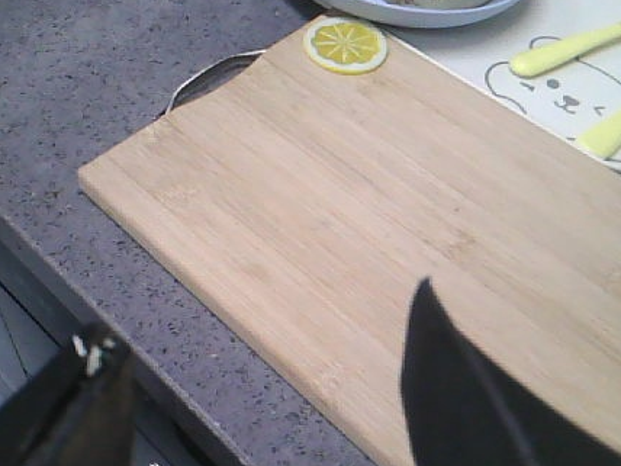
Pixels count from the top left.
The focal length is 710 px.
viewer distance to the surface at (279, 179) - 0.417 m
depth order the surface at (411, 365) vs the surface at (140, 39) - farther - the surface at (140, 39)
d(the surface at (100, 398), the surface at (279, 179)) - 0.324 m
nearer the camera, the surface at (38, 138) or the surface at (100, 398) - the surface at (100, 398)
